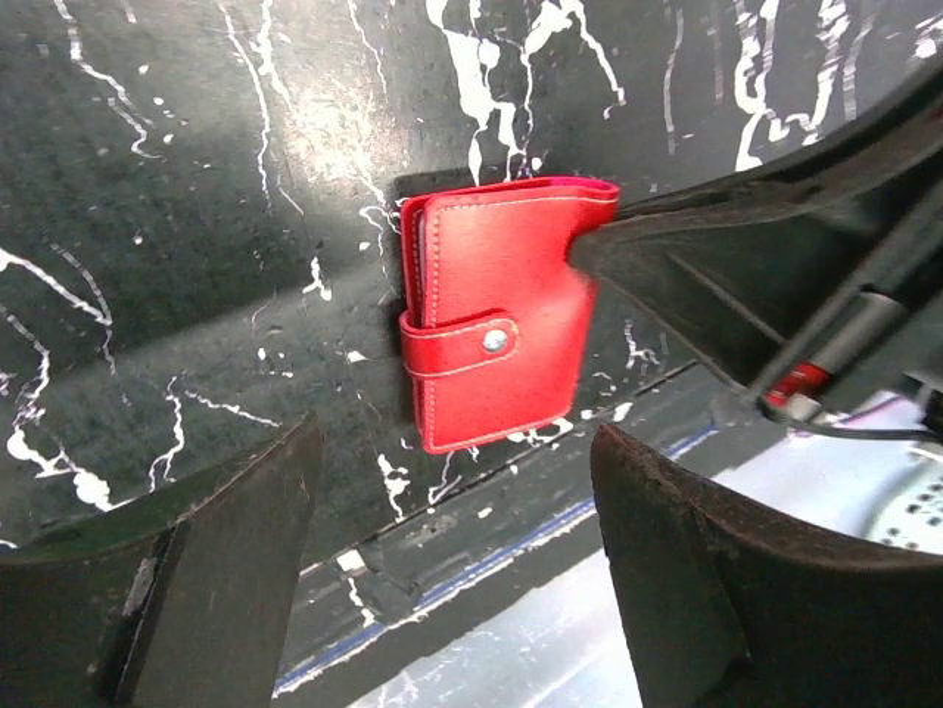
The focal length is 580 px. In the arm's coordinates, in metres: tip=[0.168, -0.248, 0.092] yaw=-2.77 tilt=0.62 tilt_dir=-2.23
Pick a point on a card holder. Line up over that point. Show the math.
Card holder: pixel (495, 317)
Going straight down, the gripper lands at: (345, 312)
Gap right in the picture: about 0.047 m
Gap up in the picture: about -0.004 m
Picture right, in the arm's axes = (cos(yaw), sin(yaw)) = (cos(-2.77), sin(-2.77)) = (-0.932, -0.363)
Picture up, in the arm's axes = (-sin(yaw), cos(yaw)) = (0.363, -0.932)
Move = gap right * picture right + gap up * picture up = 0.047 * (-0.932, -0.363) + (-0.004) * (0.363, -0.932) = (-0.045, -0.013) m
Goal = tip + move = (0.168, -0.248) + (-0.045, -0.013) = (0.123, -0.261) m
Length of the move = sqrt((-0.045)^2 + (-0.013)^2) = 0.047 m
Lined up before moving (within 0.02 m)? 0.047 >= 0.02, so no
